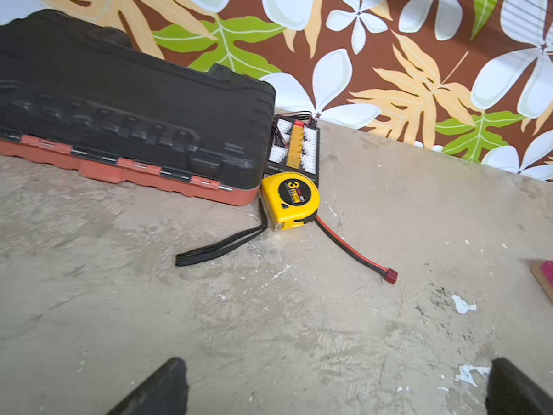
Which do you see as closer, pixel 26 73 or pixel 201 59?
pixel 26 73

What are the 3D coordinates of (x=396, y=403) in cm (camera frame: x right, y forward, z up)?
(9.1, 22.3, -13.9)

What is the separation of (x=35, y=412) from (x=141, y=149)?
0.176 meters

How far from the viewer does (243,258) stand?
0.289 metres

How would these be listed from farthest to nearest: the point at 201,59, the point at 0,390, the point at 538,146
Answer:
the point at 538,146 > the point at 201,59 > the point at 0,390

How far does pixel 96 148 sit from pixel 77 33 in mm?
168

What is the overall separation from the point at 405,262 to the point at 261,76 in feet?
1.209

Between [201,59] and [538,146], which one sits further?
[538,146]

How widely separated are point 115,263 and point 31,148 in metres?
0.120

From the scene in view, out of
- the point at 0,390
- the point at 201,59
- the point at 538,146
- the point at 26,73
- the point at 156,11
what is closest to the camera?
the point at 0,390

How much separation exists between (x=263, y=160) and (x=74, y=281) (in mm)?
168

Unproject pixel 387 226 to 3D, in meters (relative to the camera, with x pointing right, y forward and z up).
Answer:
(0.138, 0.365, -0.022)

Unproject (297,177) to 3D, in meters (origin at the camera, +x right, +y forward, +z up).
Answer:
(0.026, 0.337, 0.031)

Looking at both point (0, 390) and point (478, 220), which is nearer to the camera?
point (0, 390)

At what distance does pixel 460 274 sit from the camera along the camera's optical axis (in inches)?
13.17

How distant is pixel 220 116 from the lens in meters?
0.333

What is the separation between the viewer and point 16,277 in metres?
0.243

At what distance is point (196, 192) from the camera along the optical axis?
31.7cm

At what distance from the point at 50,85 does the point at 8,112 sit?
0.036m

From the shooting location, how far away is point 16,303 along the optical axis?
232mm

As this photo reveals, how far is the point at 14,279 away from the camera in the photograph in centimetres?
24.2

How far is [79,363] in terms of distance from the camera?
213 millimetres

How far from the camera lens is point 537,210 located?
496 millimetres
